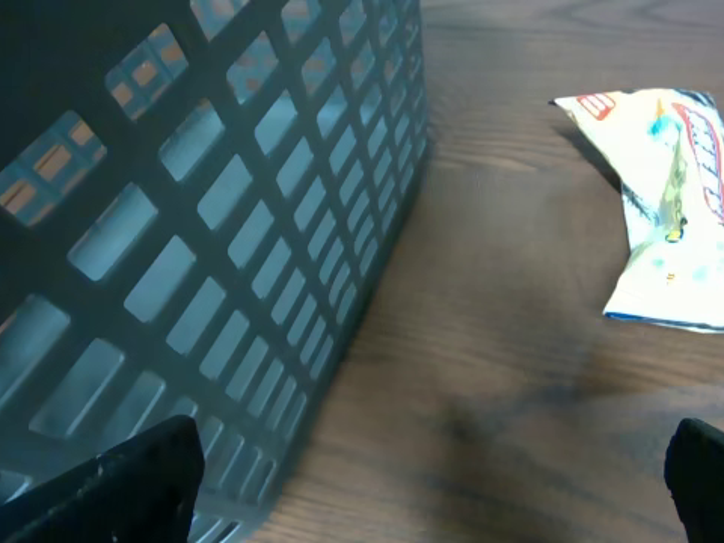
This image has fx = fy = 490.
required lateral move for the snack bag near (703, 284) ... right
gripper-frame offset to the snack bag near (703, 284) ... right: 16.2 cm, down: 6.1 cm, forward: 18.6 cm
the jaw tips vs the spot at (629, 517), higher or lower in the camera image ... higher
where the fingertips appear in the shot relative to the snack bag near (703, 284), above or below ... below
